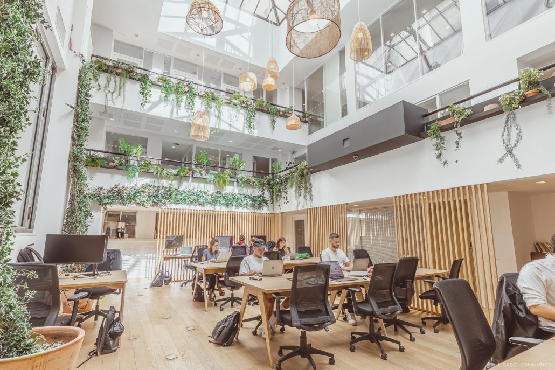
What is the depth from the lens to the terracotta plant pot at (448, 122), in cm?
598.8
